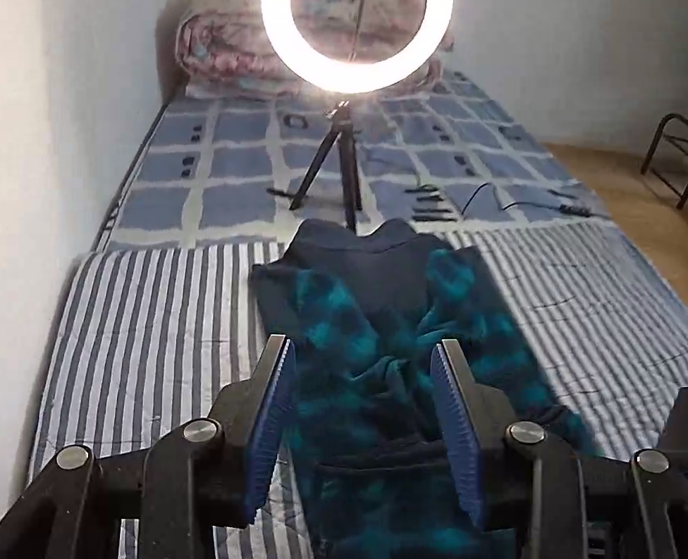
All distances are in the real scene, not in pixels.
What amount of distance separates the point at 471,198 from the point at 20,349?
2.487ft

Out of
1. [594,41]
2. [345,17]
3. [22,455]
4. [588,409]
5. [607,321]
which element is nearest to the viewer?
[22,455]

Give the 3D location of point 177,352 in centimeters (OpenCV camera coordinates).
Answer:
(-18.4, 8.4, 45.2)

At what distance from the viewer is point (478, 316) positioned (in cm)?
50.5

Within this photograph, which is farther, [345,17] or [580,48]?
[580,48]

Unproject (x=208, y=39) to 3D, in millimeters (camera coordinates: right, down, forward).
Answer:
(-340, -582, 906)

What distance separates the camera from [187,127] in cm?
90.0

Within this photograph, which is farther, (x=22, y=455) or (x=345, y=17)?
(x=345, y=17)

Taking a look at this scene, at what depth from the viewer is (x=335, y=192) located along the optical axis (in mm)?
731

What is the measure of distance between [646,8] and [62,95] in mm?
2260

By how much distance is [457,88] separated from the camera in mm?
1316

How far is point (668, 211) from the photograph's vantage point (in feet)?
5.00

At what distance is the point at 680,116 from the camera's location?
1.44 m

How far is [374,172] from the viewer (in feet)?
2.68

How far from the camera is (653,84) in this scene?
5.418ft

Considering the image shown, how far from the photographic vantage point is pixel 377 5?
92.6 centimetres

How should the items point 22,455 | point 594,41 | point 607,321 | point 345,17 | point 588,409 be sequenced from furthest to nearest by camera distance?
point 594,41 → point 345,17 → point 607,321 → point 588,409 → point 22,455

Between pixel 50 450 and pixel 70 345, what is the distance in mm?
136

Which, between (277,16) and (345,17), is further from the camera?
(345,17)

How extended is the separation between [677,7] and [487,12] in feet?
3.69

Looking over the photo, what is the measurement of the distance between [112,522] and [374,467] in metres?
0.31

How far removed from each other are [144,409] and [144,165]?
54.8 centimetres

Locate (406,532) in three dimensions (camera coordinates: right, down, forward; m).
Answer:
(0.048, 0.206, 0.305)
